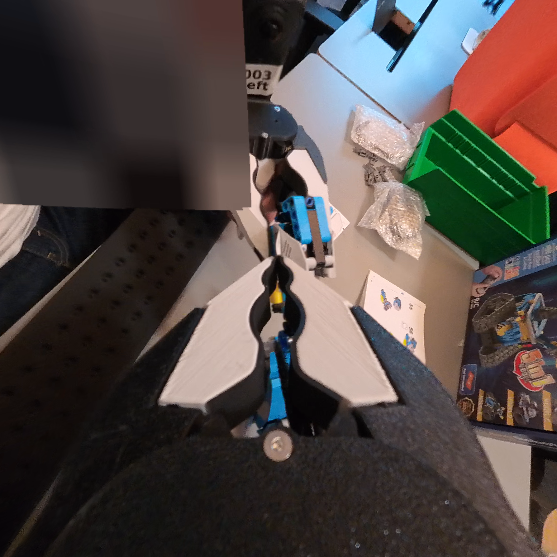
Q: closer to camera: the black perforated board @ x=95, y=309 or the model @ x=307, y=219?
A: the model
Q: distance camera pixel x=302, y=385
Use centimetres.
A: 6.9 cm
Q: Depth of pixel x=328, y=249 from the viewer in centimetres?
A: 17.9 cm
Q: Report the depth value at pixel x=445, y=226. Use centimetres.
A: 52.9 cm
Q: Relative to the camera, is pixel x=274, y=426 nearer than pixel x=539, y=62? Return a boolean.
A: true
Q: farther from camera: pixel x=551, y=120 than pixel x=54, y=382? Return a boolean.
A: true
Q: Based on this photo, what's the distance between the black perforated board @ x=95, y=309 and the model @ x=307, y=219 in centimetres?
A: 24.4 cm
Q: What is the distance between pixel x=328, y=249 and pixel x=445, y=226, measured point to point in centimetres?
A: 48.1 cm
